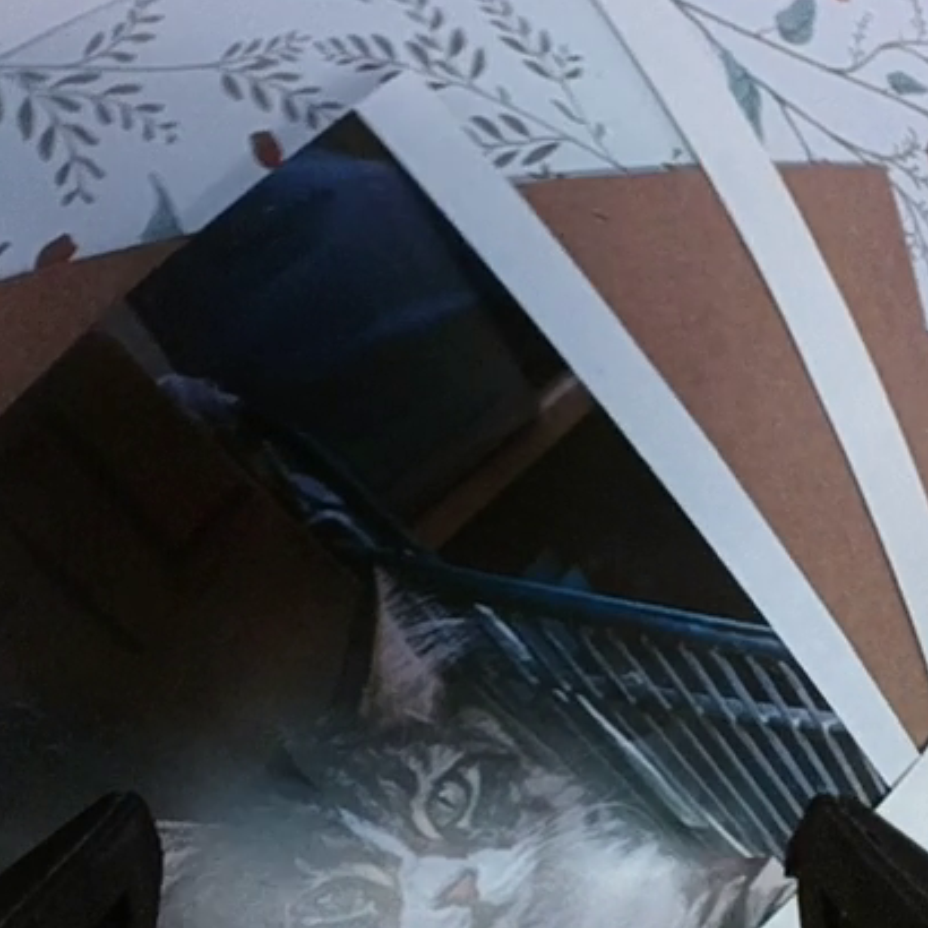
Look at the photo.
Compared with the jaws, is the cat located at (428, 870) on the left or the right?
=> Left.
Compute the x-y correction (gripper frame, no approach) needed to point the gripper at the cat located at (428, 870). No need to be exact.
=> 0.01m to the left, 0.07m down.
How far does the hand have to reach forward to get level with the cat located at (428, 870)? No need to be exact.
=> Approximately 0.04m.
